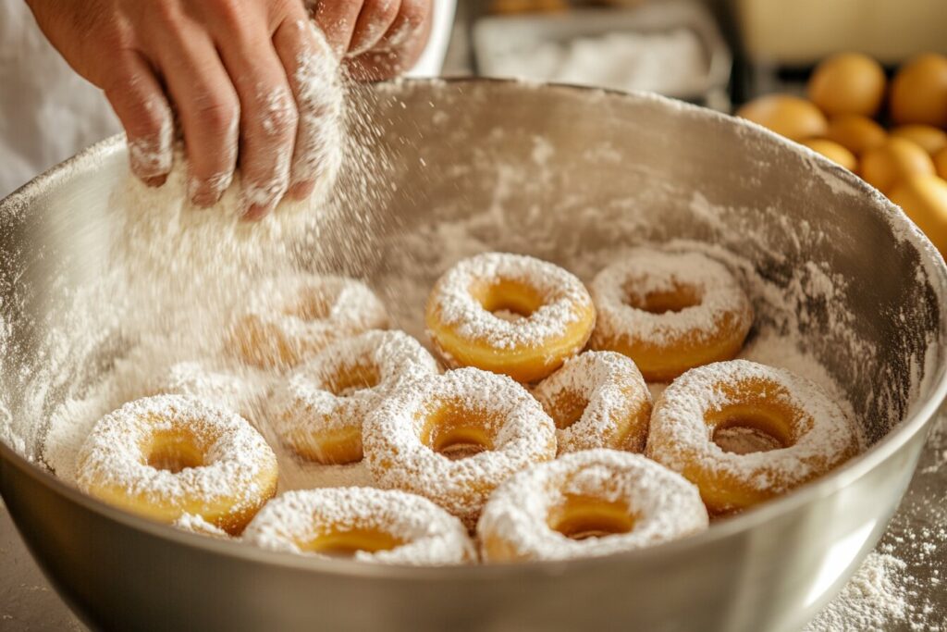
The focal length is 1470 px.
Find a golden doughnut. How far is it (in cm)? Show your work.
Location: (362, 526)
Edge pixels: (253, 519), (470, 540)
Span in the image = √((470 − 253)² + (540 − 519)²) = 218 px
Actual span ≈ 7.6 cm
Depth = focal length × actual span ÷ span in the image = 1470 × 7.6 ÷ 218 = 51.2 cm
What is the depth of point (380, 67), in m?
0.69
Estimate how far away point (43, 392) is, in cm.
60.6
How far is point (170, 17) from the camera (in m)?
0.53
